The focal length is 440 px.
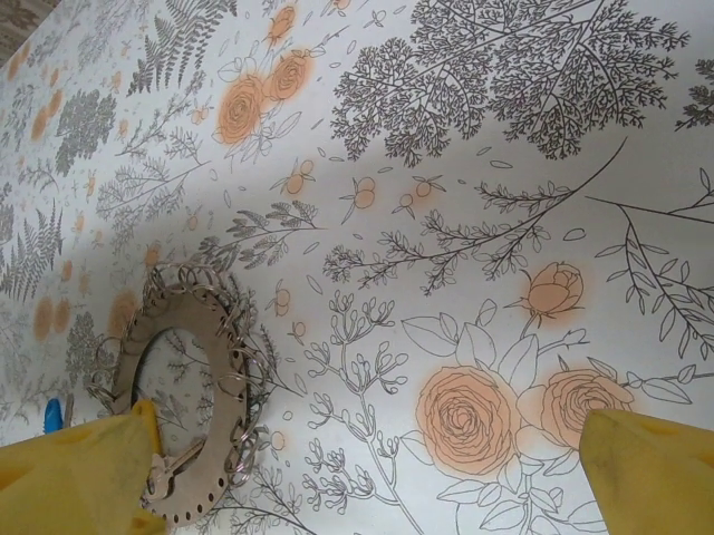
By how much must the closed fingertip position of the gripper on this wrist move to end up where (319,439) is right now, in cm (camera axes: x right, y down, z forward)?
(-2.0, 4.2, 10.3)

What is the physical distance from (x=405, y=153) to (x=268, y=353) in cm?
12.0

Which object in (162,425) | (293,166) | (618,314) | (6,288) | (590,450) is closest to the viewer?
(590,450)

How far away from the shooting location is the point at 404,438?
17.2cm

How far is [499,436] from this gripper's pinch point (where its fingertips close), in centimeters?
7.9

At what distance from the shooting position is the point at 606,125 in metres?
0.147

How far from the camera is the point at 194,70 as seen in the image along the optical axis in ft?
1.015

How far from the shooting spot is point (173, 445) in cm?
25.7

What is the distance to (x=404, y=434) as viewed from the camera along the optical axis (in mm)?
172

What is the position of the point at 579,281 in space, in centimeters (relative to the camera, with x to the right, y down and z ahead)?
(7.3, 0.5, 14.5)

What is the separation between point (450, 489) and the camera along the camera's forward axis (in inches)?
6.25

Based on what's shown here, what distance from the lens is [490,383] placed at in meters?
0.156

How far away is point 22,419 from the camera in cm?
38.9

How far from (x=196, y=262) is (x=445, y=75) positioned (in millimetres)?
181

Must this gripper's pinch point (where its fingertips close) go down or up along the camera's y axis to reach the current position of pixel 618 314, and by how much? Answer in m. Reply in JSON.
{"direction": "up", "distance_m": 0.021}

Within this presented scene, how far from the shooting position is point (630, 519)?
0.079 m

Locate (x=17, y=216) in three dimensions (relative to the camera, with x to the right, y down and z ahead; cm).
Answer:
(-38.4, -5.6, 48.2)

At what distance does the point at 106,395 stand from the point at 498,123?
0.301m

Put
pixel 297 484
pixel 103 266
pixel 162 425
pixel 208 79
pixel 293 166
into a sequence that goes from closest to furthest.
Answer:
pixel 297 484, pixel 293 166, pixel 162 425, pixel 208 79, pixel 103 266

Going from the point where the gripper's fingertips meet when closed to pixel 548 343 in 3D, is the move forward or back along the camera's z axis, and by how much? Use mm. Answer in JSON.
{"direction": "forward", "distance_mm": 54}

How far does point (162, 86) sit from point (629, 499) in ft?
1.223

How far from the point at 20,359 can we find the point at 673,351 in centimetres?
51.2

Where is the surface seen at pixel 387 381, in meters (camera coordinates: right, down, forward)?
(0.011, 0.047, 0.180)

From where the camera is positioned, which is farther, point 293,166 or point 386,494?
point 293,166

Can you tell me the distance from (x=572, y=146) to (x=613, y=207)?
27 mm

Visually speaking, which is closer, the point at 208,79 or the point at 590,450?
the point at 590,450

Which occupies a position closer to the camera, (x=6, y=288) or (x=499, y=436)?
(x=499, y=436)
